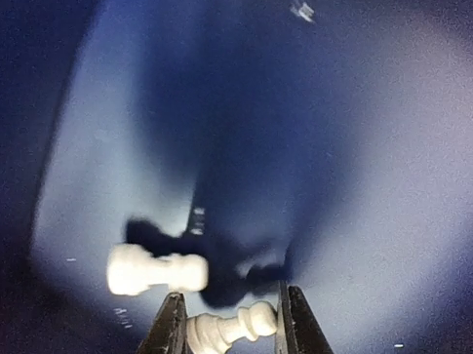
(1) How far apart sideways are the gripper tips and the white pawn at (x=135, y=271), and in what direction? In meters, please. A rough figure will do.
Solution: 0.03 to the left
